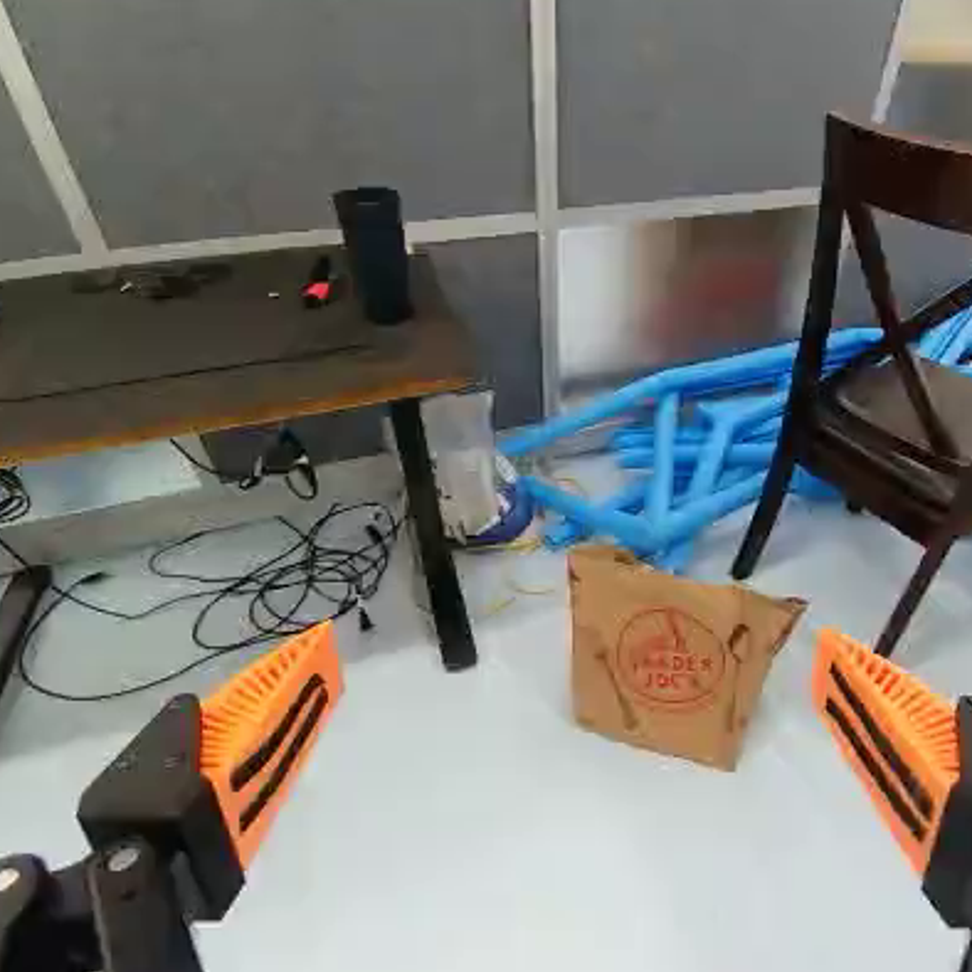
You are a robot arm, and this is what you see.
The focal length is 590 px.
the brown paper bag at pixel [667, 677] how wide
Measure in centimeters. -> 32.4 cm
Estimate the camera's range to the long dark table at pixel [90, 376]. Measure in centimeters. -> 74.3 cm
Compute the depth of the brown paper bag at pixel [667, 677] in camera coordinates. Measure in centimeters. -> 99.6 cm
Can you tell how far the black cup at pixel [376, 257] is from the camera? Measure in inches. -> 31.7 in
